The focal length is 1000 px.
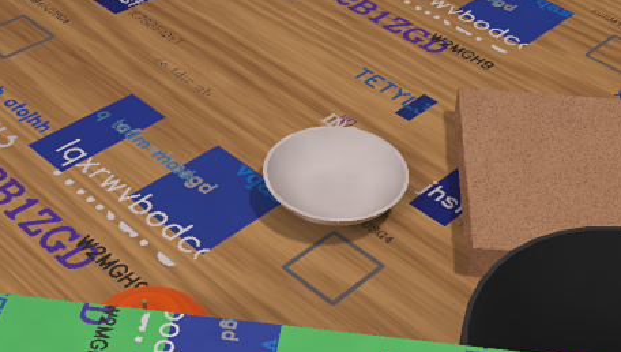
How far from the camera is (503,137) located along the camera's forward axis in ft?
2.561

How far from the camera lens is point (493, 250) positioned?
686 millimetres

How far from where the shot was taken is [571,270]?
0.597 m

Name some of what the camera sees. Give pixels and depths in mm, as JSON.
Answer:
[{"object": "box", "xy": [586, 172], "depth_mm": 751}, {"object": "bowl", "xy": [335, 175], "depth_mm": 776}]

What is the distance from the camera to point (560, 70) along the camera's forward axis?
35.69 inches

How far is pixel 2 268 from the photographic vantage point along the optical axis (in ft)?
2.282

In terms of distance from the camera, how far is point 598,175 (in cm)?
74.9

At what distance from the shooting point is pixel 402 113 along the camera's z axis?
2.777 ft
